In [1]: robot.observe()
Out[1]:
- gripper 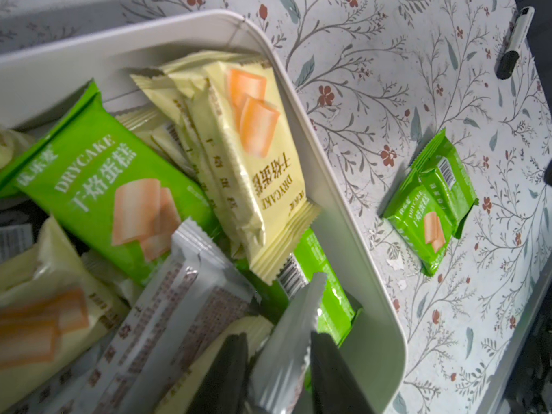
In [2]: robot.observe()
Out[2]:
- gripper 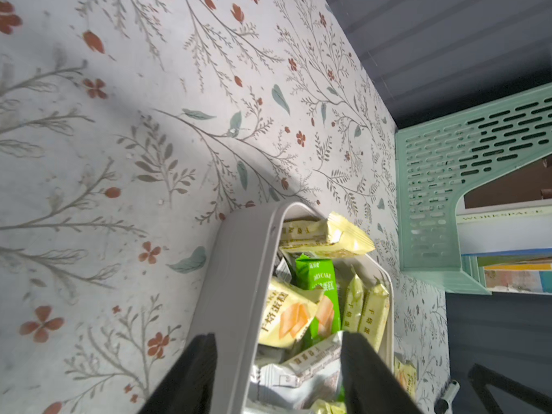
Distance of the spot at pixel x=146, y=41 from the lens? From where the picture was taken, the spot at pixel x=146, y=41 is about 17.6 cm away.
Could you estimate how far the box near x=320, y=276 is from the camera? In this image, the depth of the box near x=320, y=276 is roughly 24.7 cm.
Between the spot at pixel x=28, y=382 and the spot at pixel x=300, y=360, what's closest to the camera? The nearer to the camera, of the spot at pixel x=28, y=382 and the spot at pixel x=300, y=360, is the spot at pixel x=28, y=382.
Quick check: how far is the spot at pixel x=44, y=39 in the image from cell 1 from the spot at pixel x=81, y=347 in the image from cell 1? The Euclidean distance from the spot at pixel x=44, y=39 in the image from cell 1 to the spot at pixel x=81, y=347 in the image from cell 1 measures 12.7 cm.
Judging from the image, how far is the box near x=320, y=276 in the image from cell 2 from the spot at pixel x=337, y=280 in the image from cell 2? The 3D distance between the box near x=320, y=276 in the image from cell 2 and the spot at pixel x=337, y=280 in the image from cell 2 comes to 4.2 cm.
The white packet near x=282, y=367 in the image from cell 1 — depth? Relative to the camera, the white packet near x=282, y=367 in the image from cell 1 sits at a depth of 8.9 cm.
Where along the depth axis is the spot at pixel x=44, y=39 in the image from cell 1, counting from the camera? The spot at pixel x=44, y=39 in the image from cell 1 lies at roughly 12.1 cm from the camera.
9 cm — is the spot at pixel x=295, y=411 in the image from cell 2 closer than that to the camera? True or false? false
